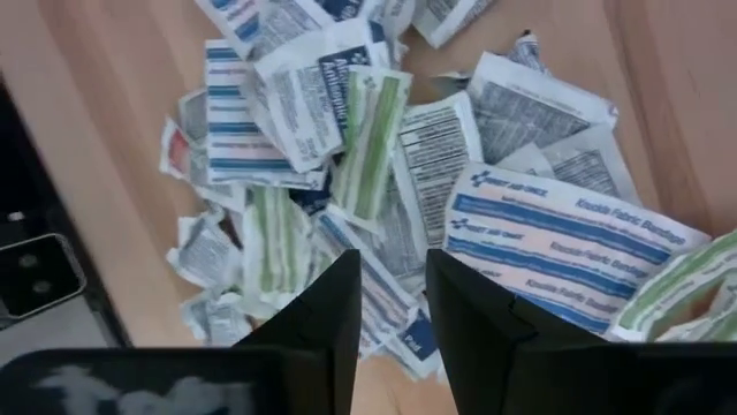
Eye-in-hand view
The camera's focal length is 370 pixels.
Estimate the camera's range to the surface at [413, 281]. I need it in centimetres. 14.9 centimetres.
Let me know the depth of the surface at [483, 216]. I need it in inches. 5.0 inches.
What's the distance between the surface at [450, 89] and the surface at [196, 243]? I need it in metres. 0.151 metres.
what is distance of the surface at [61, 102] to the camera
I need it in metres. 0.223 metres.
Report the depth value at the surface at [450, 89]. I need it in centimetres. 13.4 centimetres.
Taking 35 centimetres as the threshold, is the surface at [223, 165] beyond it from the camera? Nope.
